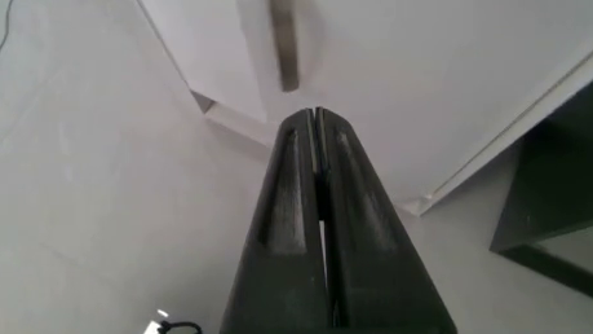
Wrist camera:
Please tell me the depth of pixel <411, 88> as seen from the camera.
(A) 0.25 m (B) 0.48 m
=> B
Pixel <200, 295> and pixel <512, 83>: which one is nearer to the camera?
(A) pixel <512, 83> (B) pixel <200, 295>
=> A
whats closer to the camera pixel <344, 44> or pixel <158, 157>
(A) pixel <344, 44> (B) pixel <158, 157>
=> A
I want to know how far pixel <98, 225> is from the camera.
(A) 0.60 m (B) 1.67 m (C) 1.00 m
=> C
